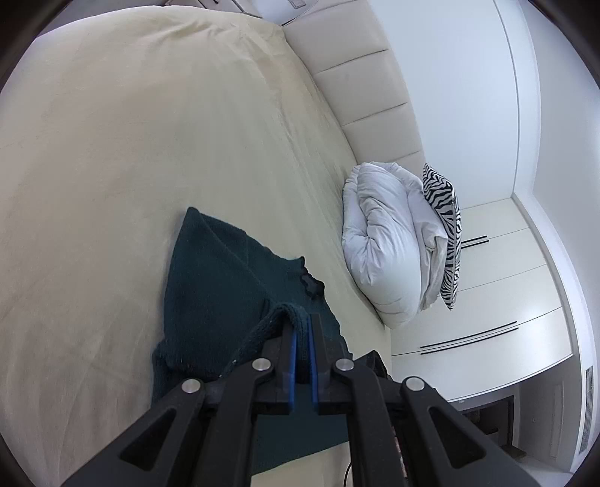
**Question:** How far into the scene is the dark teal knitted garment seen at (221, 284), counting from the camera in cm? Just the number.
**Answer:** 21.0

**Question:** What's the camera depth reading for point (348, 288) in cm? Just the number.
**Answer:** 63.0

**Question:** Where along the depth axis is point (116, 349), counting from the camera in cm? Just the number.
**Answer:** 10.9

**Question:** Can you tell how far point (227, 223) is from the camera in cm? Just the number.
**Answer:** 23.6

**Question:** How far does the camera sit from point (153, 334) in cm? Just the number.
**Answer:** 14.0

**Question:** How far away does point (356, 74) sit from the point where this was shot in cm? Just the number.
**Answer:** 111.1

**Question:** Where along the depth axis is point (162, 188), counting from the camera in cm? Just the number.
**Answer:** 17.4

